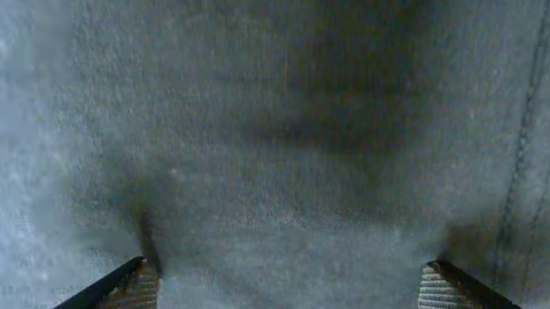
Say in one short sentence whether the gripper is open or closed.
The gripper is open.
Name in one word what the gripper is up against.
Fabric
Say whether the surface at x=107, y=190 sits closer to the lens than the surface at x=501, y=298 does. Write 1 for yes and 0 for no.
0
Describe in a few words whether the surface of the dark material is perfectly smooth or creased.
Slightly creased
